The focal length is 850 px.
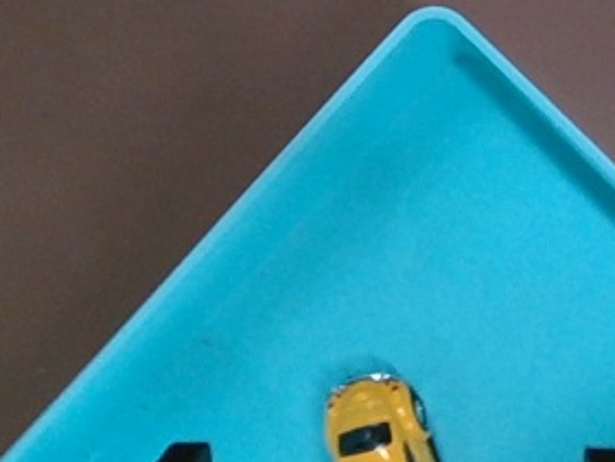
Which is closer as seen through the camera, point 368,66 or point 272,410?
point 368,66

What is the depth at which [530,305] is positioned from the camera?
38.9cm

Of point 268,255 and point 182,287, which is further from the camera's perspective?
point 268,255

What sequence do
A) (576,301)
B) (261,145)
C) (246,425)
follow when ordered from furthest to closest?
1. (246,425)
2. (261,145)
3. (576,301)

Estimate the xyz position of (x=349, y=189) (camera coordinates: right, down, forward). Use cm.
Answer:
(2.0, -2.0, 40.4)

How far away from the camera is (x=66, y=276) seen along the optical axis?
454 mm

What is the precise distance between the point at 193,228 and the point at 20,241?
0.09 m

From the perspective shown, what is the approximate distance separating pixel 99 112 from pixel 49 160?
0.121 ft

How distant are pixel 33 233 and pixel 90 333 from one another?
5.8cm

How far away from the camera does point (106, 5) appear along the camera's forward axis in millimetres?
422

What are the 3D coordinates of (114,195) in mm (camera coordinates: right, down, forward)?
(-92, -18, 439)

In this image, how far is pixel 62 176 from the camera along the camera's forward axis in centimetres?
44.5

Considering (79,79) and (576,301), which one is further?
(79,79)

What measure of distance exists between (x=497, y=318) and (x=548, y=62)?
0.12 m

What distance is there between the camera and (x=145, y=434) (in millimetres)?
460

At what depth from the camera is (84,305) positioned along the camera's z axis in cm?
45.5

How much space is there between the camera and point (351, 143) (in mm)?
378

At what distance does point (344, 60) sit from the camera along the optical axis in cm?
39.3

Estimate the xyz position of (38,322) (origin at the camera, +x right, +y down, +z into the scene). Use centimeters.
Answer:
(-13.4, 4.6, 46.4)

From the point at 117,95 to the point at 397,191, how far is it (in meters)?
0.14

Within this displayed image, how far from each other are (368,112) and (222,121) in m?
0.09

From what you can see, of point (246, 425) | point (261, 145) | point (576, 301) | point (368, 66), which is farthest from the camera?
point (246, 425)

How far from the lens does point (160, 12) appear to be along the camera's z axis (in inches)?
16.31
